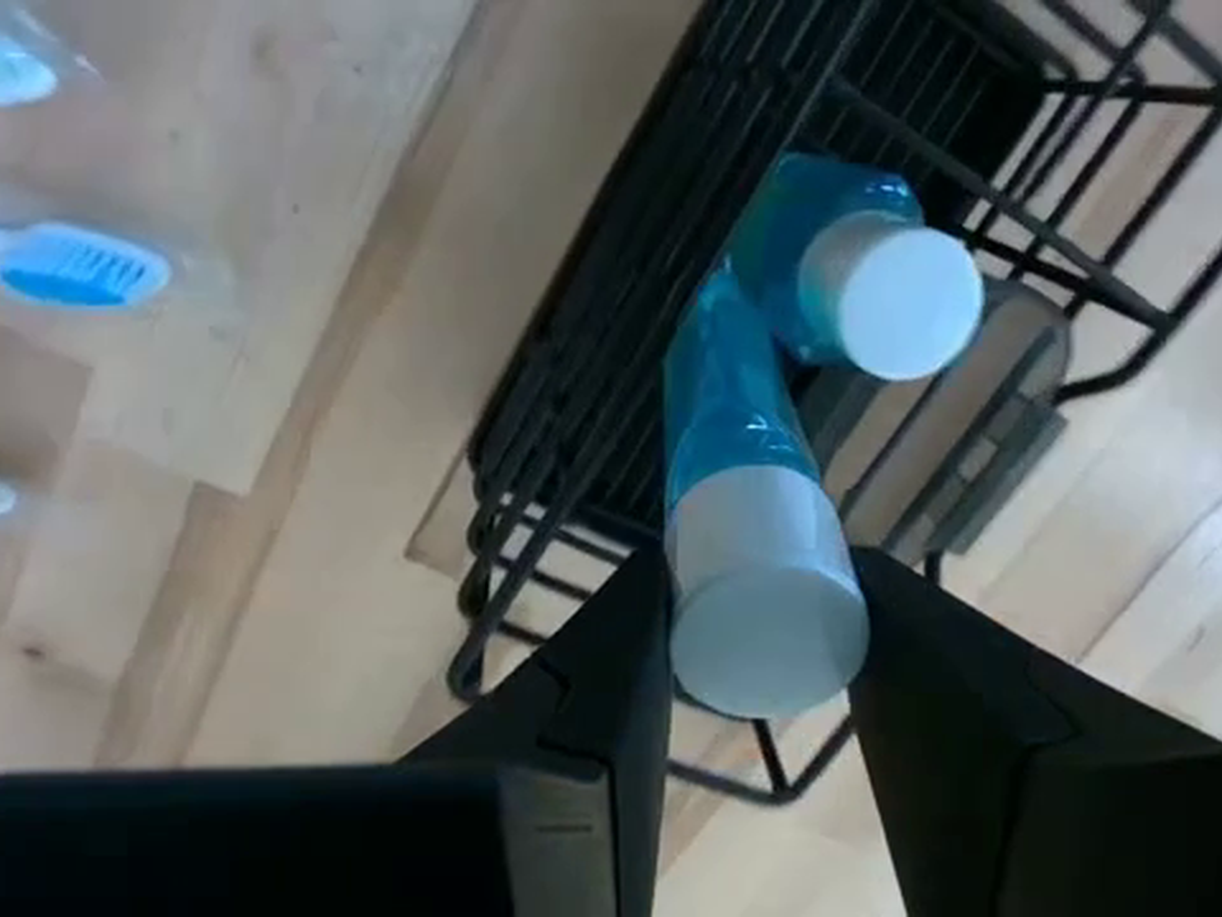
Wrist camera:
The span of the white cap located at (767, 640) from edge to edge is 1.9cm.
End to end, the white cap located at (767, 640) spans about 3.0cm.
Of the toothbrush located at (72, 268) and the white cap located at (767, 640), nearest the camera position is the white cap.
